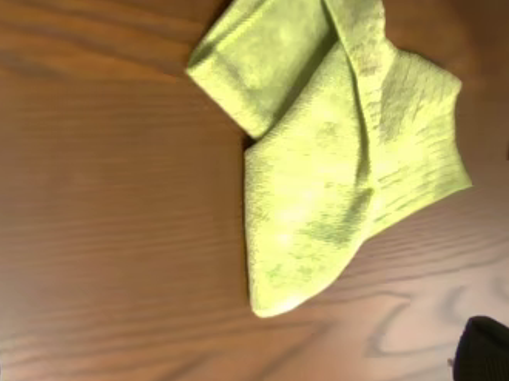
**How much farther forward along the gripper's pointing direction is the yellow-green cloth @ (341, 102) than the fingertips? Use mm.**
266 millimetres

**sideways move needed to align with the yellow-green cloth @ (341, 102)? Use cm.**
Right: 8.7 centimetres

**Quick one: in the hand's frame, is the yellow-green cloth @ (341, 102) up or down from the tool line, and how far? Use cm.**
Down: 4.2 centimetres

